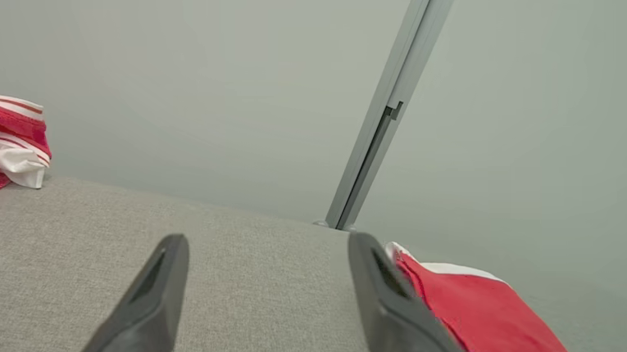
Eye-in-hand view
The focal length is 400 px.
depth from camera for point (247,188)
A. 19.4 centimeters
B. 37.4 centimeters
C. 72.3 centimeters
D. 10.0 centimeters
C
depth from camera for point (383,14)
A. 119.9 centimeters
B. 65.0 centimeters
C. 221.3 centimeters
B
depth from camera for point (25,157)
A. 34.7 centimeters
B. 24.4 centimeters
A
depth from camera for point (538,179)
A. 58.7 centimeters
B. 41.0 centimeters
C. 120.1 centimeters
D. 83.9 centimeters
D
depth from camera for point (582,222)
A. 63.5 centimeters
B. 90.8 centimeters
B
